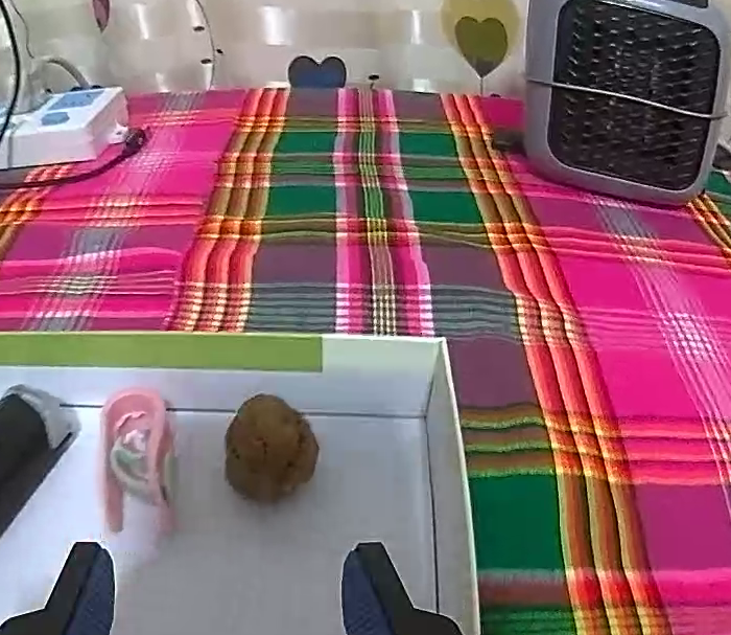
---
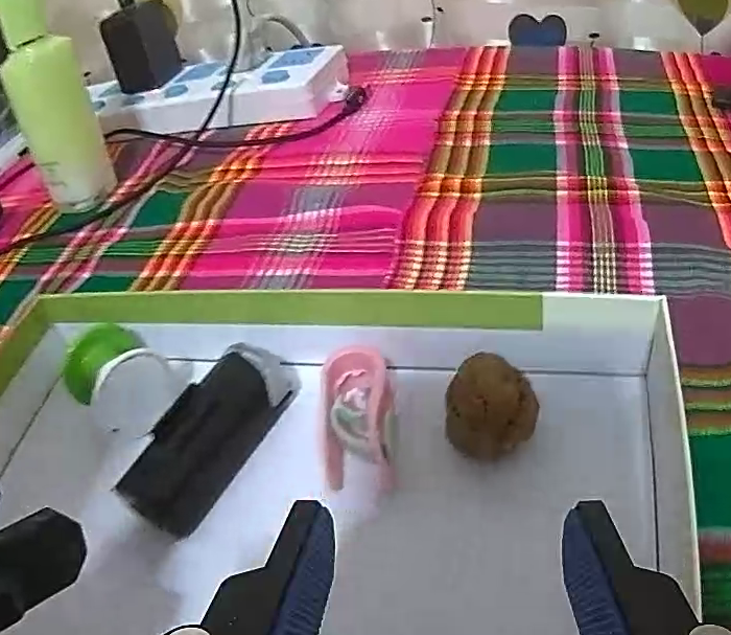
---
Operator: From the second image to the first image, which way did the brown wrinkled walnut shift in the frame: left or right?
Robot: left
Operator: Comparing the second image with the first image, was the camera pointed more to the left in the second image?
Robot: yes
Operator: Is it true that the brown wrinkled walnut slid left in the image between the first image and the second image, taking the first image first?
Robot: no
